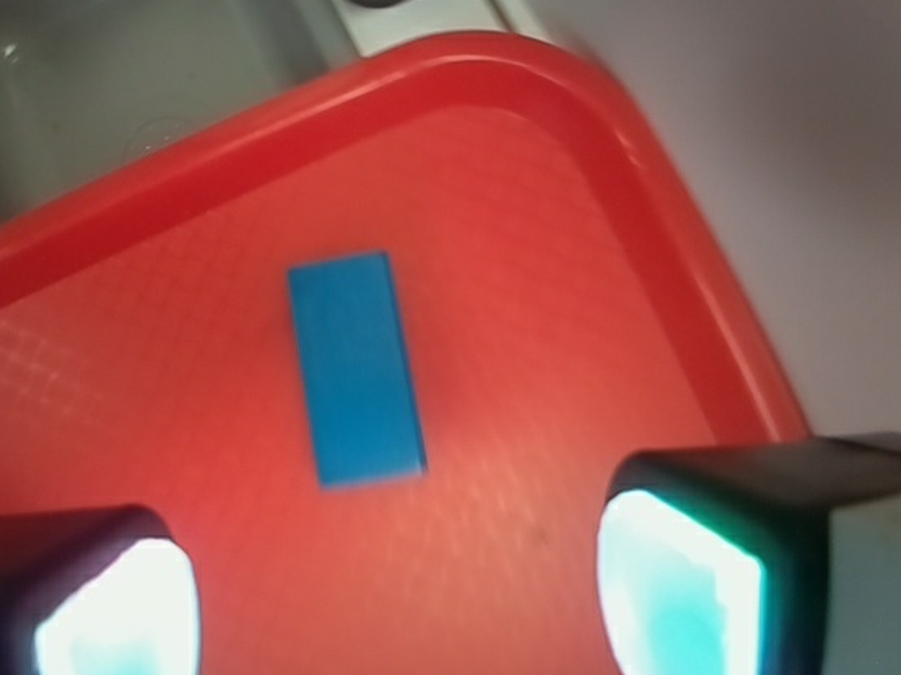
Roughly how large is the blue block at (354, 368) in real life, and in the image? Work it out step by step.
Actual span ≈ 6.2 cm
Edges: (335, 261), (374, 480)
Span in pixels = sqrt((374 - 335)^2 + (480 - 261)^2) = 222 px
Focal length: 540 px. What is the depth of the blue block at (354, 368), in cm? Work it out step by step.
Distance from the camera = focal length * actual span / span in pixels = 540 * 6.2 / 222 = 15.1 cm
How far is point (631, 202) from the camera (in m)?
0.166
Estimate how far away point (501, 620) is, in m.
0.153
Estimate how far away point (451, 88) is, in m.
0.171
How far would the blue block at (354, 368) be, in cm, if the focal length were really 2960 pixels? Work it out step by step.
Distance from the camera = focal length * actual span / span in pixels = 2960 * 6.2 / 222 = 82.7 cm
